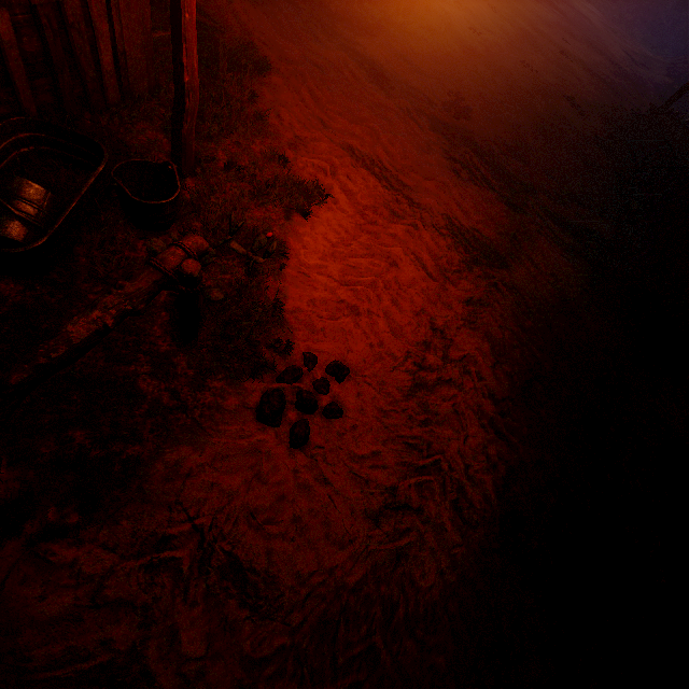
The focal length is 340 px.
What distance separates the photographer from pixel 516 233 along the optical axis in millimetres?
5539

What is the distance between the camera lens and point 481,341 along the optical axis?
407 centimetres

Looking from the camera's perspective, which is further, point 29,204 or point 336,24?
point 336,24

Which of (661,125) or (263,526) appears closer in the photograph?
(263,526)

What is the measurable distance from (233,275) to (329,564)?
2.51 metres

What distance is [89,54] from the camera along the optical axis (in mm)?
3016

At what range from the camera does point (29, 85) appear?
2.79 meters

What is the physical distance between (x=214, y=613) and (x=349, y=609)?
0.87 meters

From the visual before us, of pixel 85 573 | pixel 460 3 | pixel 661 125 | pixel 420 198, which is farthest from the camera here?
pixel 460 3

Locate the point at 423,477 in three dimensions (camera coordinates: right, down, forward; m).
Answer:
(0.68, 1.14, 2.96)

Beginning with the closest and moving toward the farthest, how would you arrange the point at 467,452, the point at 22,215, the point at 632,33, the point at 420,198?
1. the point at 22,215
2. the point at 467,452
3. the point at 420,198
4. the point at 632,33

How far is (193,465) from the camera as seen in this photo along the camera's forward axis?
236 cm

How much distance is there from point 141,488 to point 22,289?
1.69 m

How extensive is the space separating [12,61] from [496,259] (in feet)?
17.6

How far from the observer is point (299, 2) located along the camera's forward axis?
648 cm

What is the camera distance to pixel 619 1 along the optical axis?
26.8 meters

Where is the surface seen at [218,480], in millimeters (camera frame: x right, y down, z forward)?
(-879, 947, 2395)

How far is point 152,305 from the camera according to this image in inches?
109

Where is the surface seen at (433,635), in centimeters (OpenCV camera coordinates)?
(63, 207, 245)

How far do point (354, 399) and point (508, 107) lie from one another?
8.89 metres

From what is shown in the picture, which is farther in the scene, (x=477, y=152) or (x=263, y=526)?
(x=477, y=152)

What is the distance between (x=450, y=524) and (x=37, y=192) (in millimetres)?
4027

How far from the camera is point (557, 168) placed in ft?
24.8
